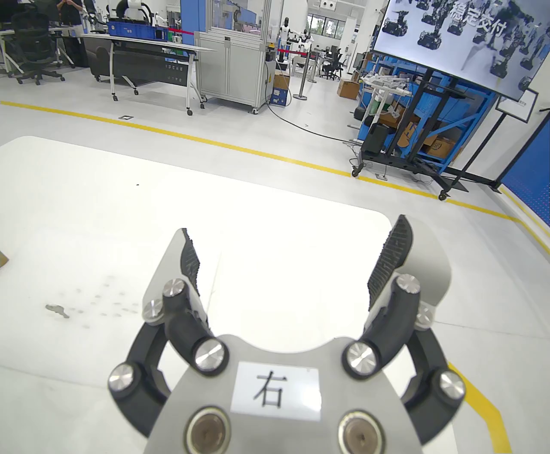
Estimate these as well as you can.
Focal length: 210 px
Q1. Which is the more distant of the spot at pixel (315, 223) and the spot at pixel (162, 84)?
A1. The spot at pixel (162, 84).

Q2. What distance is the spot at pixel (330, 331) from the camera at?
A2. About 0.9 ft.

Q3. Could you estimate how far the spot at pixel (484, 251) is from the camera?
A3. About 5.0 ft.

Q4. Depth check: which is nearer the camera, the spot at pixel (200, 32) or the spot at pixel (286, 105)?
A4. The spot at pixel (200, 32).

